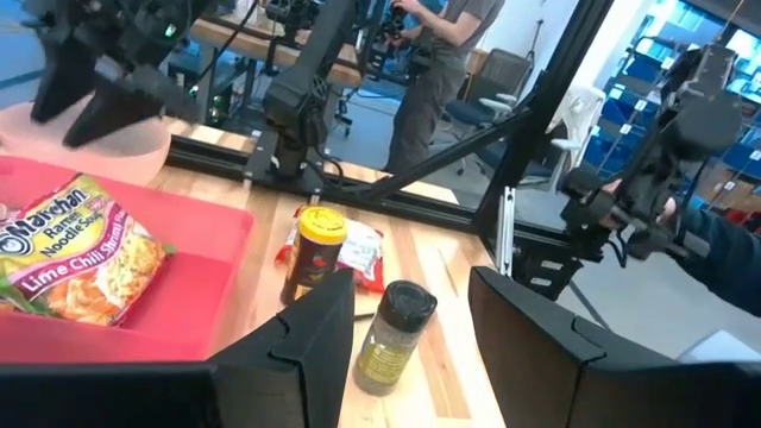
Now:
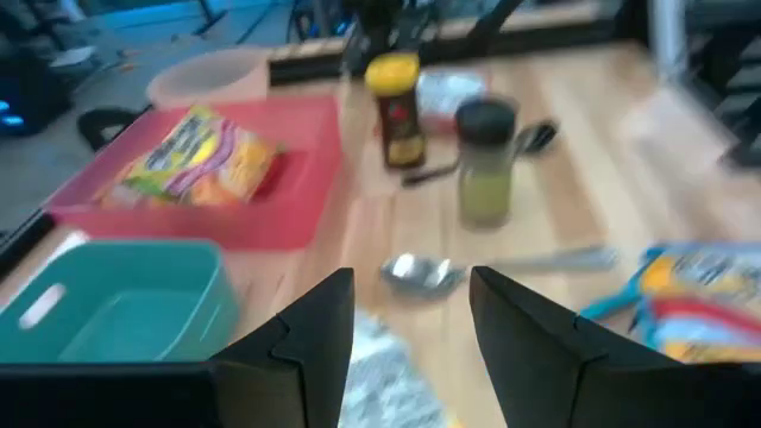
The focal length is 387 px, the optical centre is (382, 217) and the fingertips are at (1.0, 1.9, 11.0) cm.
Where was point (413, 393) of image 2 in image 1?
out of view
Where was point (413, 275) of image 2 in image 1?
out of view
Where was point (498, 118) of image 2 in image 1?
[421, 310]
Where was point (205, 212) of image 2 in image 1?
[67, 323]
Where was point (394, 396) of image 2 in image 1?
out of view
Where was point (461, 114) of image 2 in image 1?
[392, 296]
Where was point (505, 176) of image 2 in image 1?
[409, 356]
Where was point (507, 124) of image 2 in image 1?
[427, 318]
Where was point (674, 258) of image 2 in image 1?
out of view
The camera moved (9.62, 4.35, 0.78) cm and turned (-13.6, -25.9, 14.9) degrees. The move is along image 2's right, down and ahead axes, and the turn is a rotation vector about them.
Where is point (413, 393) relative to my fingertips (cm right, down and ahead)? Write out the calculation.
Match in image 1: out of view, so can't triangulate
Depth: about 22.0 cm
Right of the camera = (x - centre x) * depth / focal length = (413 - 382) * 22.0 / 387 = 1.8 cm
Down from the camera = (y - centre y) * depth / focal length = (393 - 217) * 22.0 / 387 = 10.0 cm
Offset = (right, down, depth) - fingertips = (1.8, 10.0, 22.0) - (1.0, 1.9, 11.0) = (0.8, 8.1, 11.0) cm
Between the fingers? no
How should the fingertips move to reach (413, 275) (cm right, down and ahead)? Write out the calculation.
Match in image 1: out of view, so can't triangulate
Depth: about 29.2 cm
Right of the camera = (x - centre x) * depth / focal length = (413 - 382) * 29.2 / 387 = 2.3 cm
Down from the camera = (y - centre y) * depth / focal length = (275 - 217) * 29.2 / 387 = 4.4 cm
Offset = (right, down, depth) - fingertips = (2.3, 4.4, 29.2) - (1.0, 1.9, 11.0) = (1.3, 2.5, 18.2) cm
Between the fingers? no
